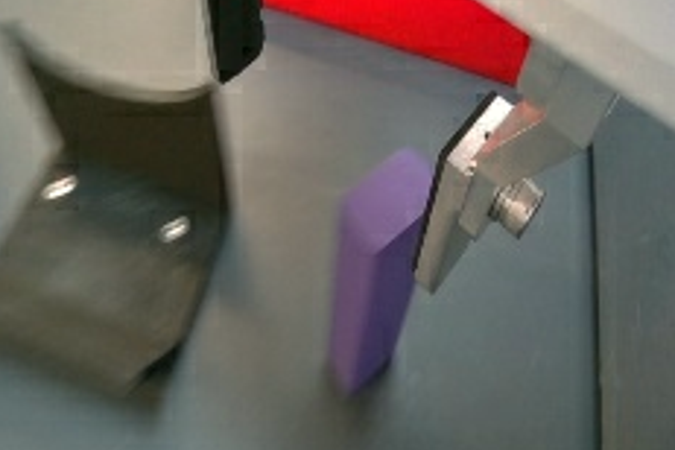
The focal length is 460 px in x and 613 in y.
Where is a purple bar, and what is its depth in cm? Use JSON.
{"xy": [381, 217], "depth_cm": 15.2}
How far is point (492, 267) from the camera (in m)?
0.261
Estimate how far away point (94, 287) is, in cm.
24.7
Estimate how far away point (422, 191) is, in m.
0.157
